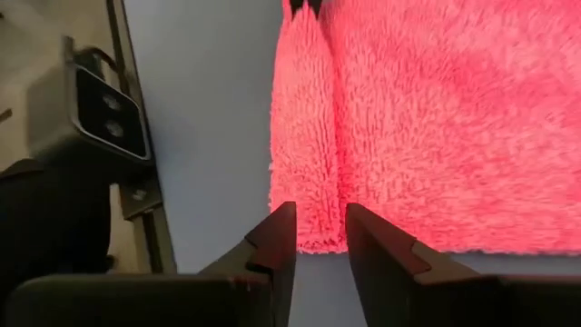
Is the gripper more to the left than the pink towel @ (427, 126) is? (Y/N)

Y

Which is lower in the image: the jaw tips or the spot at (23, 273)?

the spot at (23, 273)

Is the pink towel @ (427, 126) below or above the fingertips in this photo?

above

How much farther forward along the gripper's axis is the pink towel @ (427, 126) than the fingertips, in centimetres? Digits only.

4

